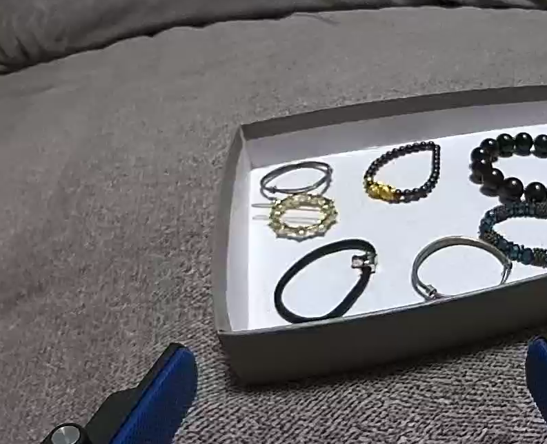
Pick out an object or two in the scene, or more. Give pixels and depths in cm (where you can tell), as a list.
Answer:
- grey bedspread [86, 185]: 33.0 cm
- gold ring ornament [303, 214]
- black hair tie [325, 281]
- tray [472, 324]: 14.5 cm
- thin silver bangle [295, 178]
- small dark bead bracelet [403, 182]

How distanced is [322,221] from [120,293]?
0.403 feet

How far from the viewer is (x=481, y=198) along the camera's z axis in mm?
236

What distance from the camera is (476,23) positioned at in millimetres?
564

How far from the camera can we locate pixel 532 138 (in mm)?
260

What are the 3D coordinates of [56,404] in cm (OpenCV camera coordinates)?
(-10.3, 8.0, 16.4)

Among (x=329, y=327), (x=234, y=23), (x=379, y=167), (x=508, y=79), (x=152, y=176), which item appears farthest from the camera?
(x=234, y=23)

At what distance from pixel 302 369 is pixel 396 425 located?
4.1 centimetres

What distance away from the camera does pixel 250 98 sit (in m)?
0.414

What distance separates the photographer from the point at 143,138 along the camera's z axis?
0.379 m

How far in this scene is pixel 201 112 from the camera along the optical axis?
405 mm

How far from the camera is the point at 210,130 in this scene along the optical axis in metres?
0.367

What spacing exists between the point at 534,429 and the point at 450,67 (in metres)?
0.403

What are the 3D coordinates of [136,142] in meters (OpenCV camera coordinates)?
(-0.129, -0.072, 0.375)

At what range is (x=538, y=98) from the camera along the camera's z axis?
0.932ft

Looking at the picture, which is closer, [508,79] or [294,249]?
[294,249]

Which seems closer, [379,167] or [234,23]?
[379,167]

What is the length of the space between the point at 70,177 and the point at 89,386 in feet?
0.755
